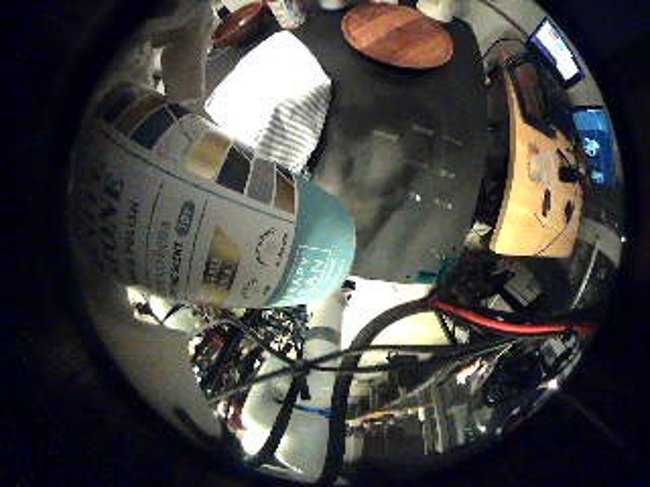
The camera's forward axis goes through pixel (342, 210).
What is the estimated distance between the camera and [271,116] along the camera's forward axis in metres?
0.20

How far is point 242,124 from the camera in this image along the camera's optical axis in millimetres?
278

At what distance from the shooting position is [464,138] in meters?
0.28

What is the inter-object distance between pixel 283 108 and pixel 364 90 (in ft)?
0.59

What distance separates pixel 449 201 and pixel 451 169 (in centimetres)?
7.2

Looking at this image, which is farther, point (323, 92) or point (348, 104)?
point (348, 104)

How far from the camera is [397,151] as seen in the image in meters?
0.29

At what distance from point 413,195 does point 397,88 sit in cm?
23.8

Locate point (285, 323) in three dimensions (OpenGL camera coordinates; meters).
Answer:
(-0.259, -0.507, -0.518)

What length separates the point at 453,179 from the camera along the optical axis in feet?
0.96

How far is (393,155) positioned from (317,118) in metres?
0.16

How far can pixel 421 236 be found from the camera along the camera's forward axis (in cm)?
31.9

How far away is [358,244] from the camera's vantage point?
0.33m

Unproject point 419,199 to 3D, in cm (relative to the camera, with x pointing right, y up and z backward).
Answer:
(15.5, 1.0, -30.7)

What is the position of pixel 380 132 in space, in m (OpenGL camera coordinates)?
(0.070, 0.146, -0.291)

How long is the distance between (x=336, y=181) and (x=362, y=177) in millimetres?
55

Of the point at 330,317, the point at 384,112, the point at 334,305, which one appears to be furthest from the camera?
the point at 334,305

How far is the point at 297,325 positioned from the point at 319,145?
0.63 meters

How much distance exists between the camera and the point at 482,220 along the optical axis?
2.615ft

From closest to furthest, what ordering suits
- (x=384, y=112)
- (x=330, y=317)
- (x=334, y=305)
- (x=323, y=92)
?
1. (x=323, y=92)
2. (x=384, y=112)
3. (x=330, y=317)
4. (x=334, y=305)

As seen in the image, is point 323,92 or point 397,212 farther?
point 397,212

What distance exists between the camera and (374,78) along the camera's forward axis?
0.889 feet

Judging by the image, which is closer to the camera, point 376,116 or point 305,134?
point 305,134
